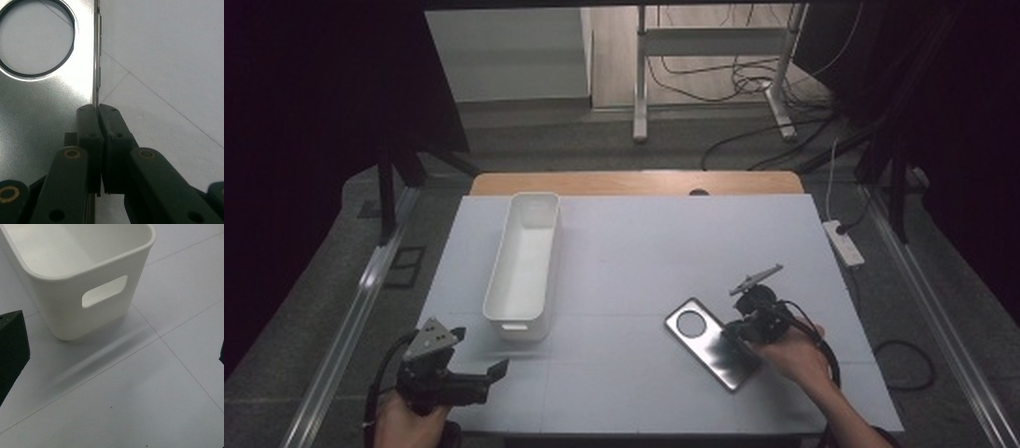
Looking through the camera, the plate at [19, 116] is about 0.09 meters away.
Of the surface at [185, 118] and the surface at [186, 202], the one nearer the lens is the surface at [186, 202].
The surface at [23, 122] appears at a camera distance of 0.09 meters.
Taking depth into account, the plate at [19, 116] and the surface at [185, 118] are 0.09 meters apart.
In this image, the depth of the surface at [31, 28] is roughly 0.12 meters.
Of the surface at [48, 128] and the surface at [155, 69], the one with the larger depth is the surface at [155, 69].
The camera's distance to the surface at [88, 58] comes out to 0.11 meters.
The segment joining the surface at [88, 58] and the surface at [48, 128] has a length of 0.04 meters.
